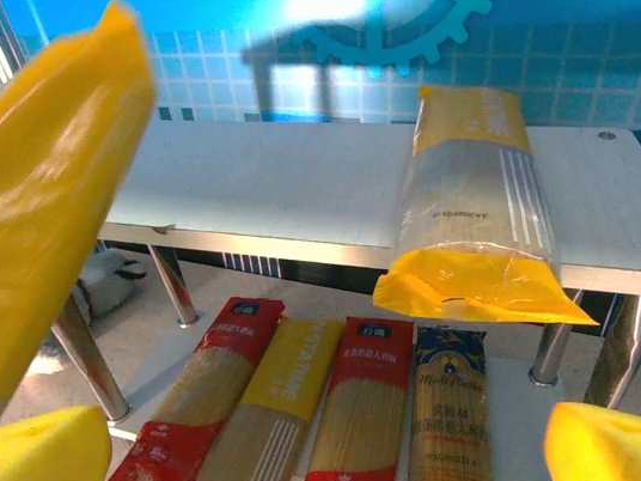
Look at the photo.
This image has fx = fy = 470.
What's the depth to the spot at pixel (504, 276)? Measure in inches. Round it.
It's 8 in away.
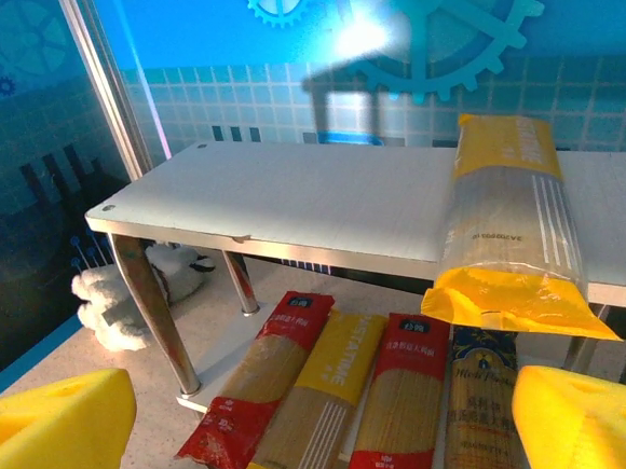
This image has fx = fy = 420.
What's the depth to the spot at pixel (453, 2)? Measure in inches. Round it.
It's 20 in away.
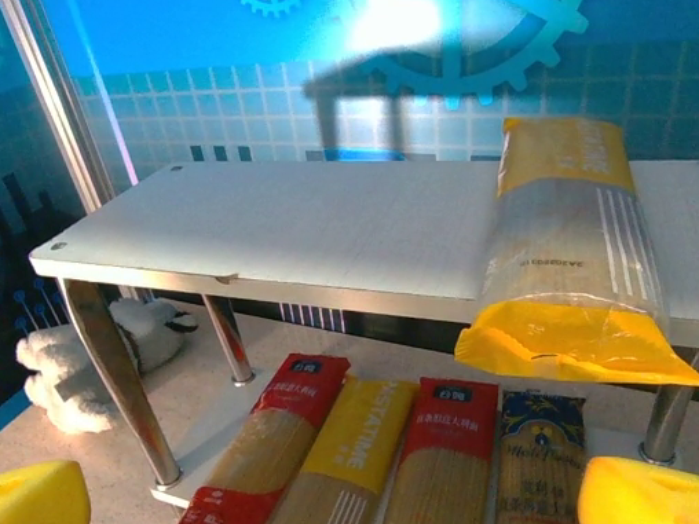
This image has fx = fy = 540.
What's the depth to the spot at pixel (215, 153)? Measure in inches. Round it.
It's 31 in away.
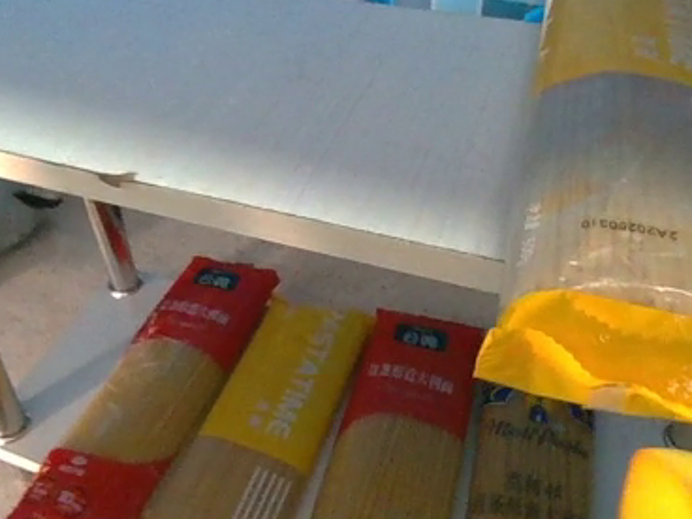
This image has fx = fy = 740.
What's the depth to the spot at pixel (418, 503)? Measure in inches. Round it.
It's 19 in away.
